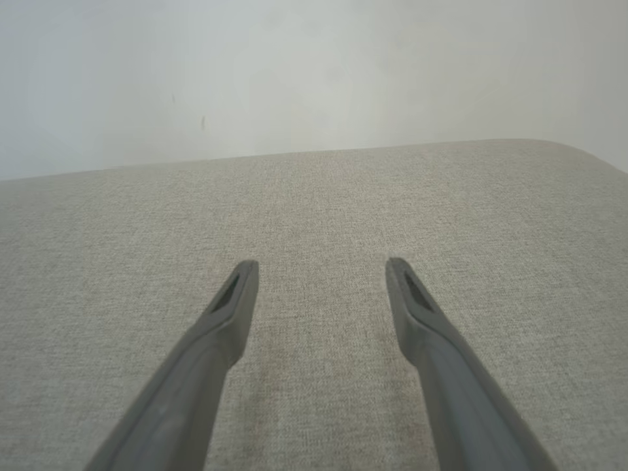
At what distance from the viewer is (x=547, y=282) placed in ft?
0.517

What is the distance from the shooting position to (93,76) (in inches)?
18.58

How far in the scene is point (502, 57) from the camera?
46.0cm

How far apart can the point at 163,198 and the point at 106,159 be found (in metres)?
0.351

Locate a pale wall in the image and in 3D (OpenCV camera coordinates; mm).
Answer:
(307, 65), at (-8, -240, 469)

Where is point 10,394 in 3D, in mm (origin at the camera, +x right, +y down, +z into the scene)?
(-126, 66, 129)

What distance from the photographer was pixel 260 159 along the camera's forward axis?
0.339 meters

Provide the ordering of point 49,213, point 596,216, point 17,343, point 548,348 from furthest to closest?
point 49,213 > point 596,216 > point 17,343 > point 548,348

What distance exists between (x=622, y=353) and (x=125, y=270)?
0.252 m

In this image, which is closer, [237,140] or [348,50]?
[348,50]

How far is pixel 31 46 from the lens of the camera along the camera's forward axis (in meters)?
0.450

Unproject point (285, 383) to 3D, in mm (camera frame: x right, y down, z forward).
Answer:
(-11, 59, 124)

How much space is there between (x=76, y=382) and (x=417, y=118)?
519 mm

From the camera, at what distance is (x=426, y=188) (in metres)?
0.252

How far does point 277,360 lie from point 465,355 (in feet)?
0.280

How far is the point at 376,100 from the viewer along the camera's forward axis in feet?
1.616

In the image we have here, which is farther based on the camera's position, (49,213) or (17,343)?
(49,213)

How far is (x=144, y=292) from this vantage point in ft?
0.560
